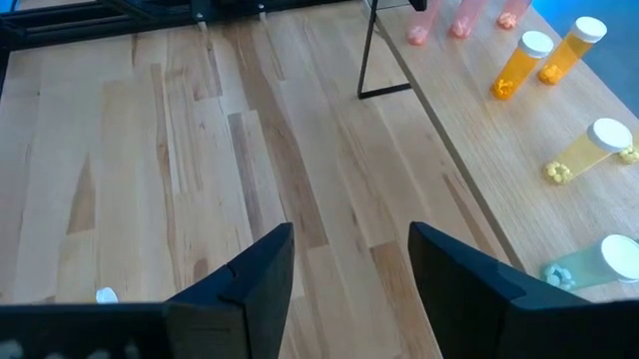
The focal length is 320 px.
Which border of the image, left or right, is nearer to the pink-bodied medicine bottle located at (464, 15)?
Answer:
Right.
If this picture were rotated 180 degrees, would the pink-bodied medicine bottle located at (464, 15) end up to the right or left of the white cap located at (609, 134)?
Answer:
Right.
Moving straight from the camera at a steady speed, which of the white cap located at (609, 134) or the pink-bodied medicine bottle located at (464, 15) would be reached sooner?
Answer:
The white cap.
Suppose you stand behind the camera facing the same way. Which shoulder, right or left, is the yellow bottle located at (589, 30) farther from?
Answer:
Left.
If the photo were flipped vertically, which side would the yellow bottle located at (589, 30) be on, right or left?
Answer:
Right.
